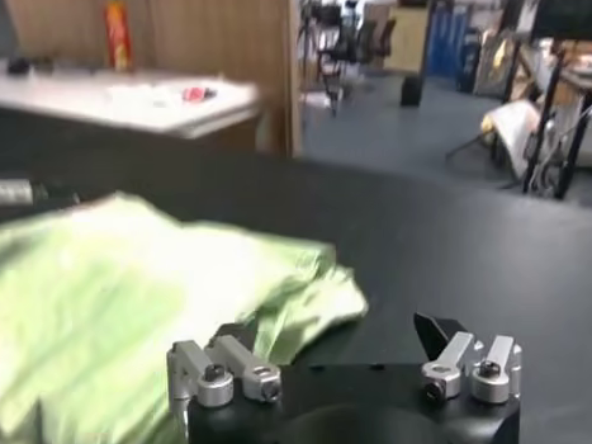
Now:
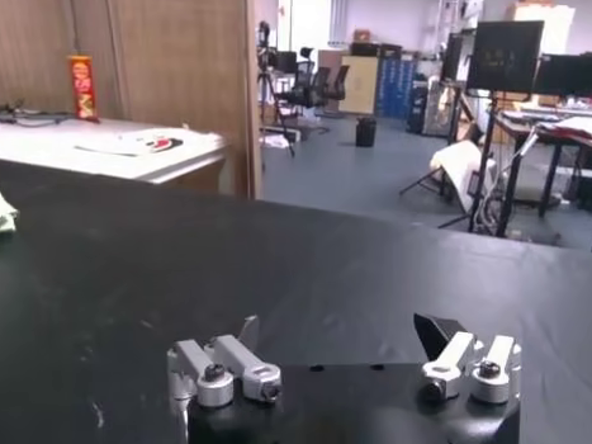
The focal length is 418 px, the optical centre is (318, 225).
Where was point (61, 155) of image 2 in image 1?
[91, 106]
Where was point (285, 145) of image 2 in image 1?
[327, 103]
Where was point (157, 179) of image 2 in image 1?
[190, 132]
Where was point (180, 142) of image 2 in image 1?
[215, 93]
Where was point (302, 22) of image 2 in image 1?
out of view
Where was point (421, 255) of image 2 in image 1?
[485, 224]
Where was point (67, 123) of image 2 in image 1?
[102, 73]
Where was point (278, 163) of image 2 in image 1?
[319, 121]
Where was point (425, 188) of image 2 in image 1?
[474, 151]
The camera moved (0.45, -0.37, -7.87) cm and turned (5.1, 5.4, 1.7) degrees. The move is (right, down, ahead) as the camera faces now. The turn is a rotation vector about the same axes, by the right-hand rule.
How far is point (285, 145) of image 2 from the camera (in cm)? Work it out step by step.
Same point in image 1: (327, 103)
Lens distortion: small
With the camera's turn undone = (327, 103) rotated by (-5.1, -5.4, -1.7) degrees = (285, 143)
Parallax in y = 143 - 145 = -2 px, too small to triangulate
Estimated depth ~ 491.7 cm
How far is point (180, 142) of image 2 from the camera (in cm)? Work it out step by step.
Same point in image 1: (215, 93)
Lens distortion: small
With the camera's turn undone = (215, 93) rotated by (-5.1, -5.4, -1.7) degrees = (172, 133)
Parallax in y = 133 - 142 = -9 px, too small to triangulate
Estimated depth ~ 111.2 cm
